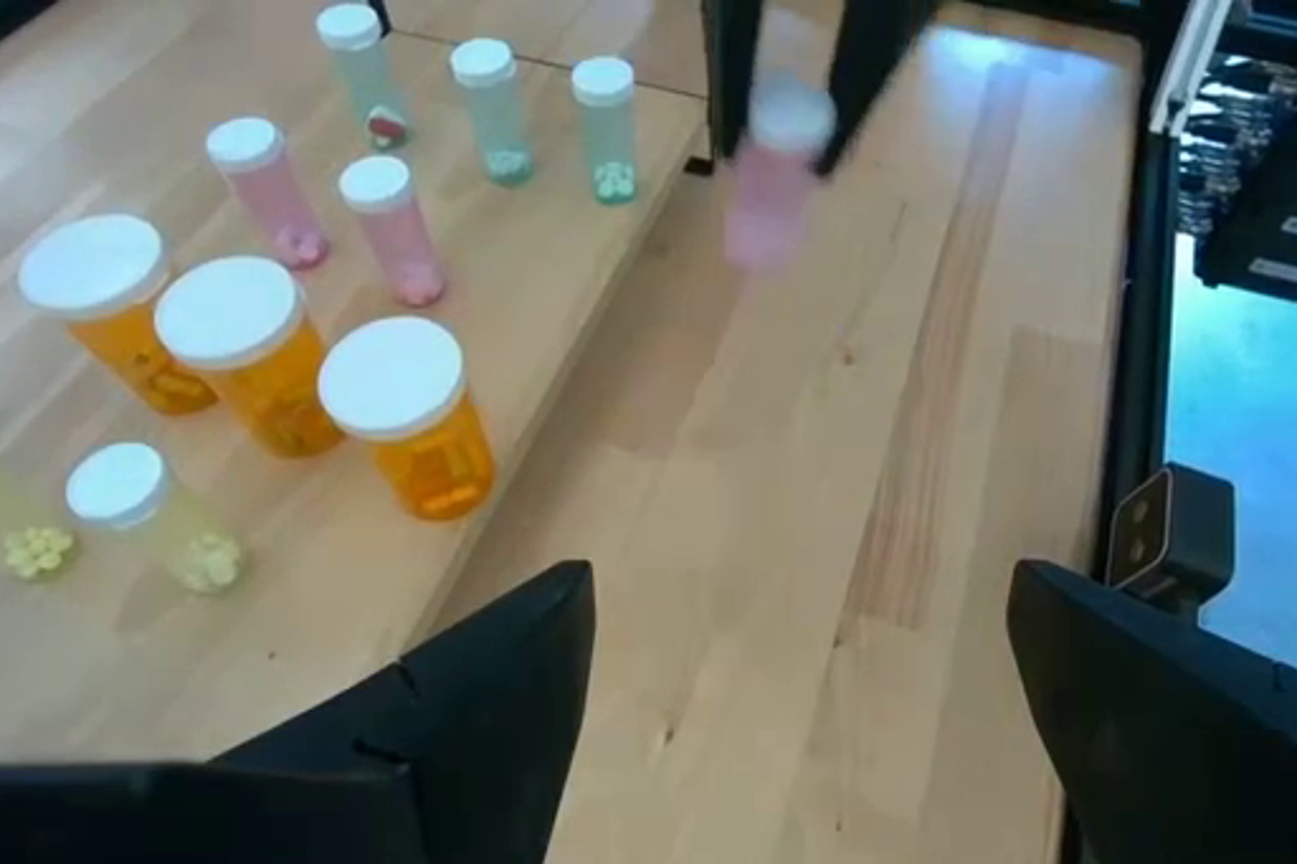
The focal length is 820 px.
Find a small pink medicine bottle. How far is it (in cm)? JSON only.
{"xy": [791, 115], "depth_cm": 23.1}
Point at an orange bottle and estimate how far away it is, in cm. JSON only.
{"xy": [92, 277], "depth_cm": 28.0}
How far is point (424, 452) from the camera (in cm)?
27.4
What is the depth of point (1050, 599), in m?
0.093
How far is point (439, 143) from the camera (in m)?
0.422
